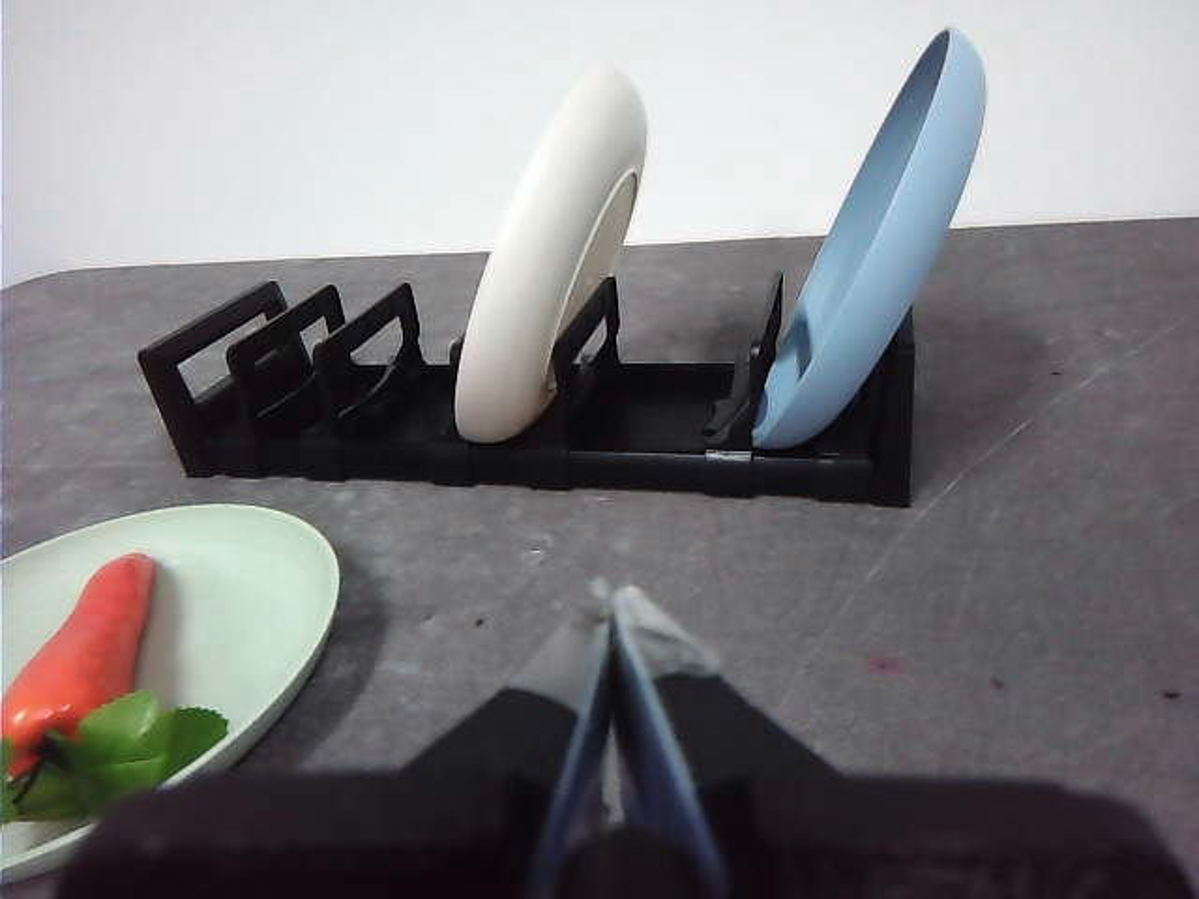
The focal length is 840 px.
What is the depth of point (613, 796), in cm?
23.6
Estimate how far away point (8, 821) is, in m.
0.243
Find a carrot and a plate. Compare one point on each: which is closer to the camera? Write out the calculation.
Carrot: pixel (81, 669), depth ≈ 29.8 cm
Plate: pixel (568, 216), depth ≈ 34.6 cm
Compare the depths: 29.8 < 34.6
Answer: carrot
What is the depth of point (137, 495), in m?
0.483
